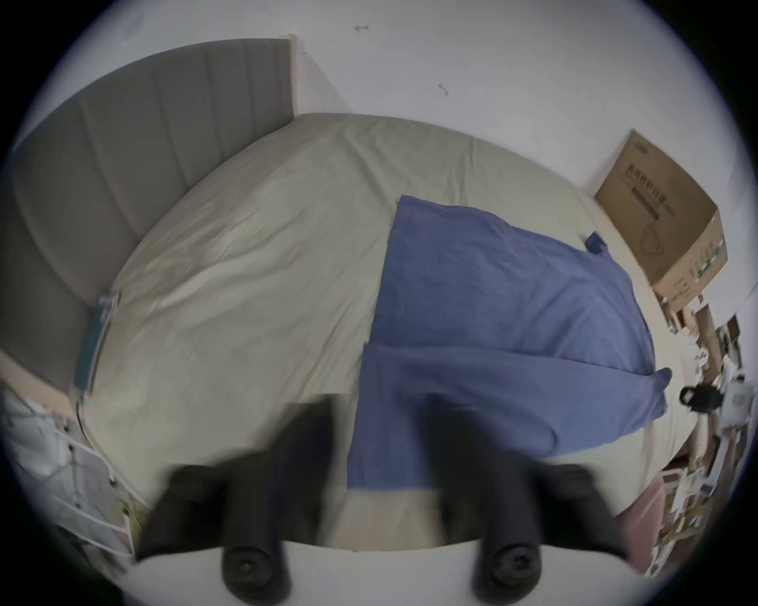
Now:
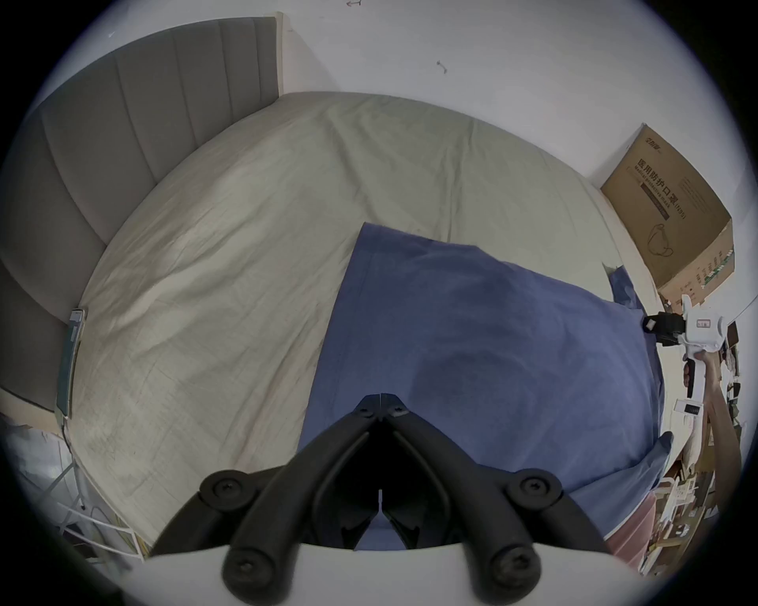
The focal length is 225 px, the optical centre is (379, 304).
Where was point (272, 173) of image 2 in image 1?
[307, 185]
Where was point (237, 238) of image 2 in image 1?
[285, 234]
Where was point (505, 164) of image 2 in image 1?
[502, 179]
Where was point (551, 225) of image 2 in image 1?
[544, 228]
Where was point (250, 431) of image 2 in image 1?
[306, 385]
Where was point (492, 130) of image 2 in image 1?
[490, 148]
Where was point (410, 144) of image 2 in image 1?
[420, 163]
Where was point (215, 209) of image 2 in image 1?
[259, 211]
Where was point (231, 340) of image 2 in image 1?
[287, 312]
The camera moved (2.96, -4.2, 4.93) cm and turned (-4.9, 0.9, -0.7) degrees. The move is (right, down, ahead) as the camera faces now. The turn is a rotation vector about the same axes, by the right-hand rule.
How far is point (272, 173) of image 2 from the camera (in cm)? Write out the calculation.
In image 1: (307, 185)
Lens distortion: too large to triangulate
Estimated depth ≈ 26.8 cm
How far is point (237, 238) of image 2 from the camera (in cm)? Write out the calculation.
In image 1: (285, 234)
Lens distortion: too large to triangulate
Estimated depth ≈ 20.8 cm
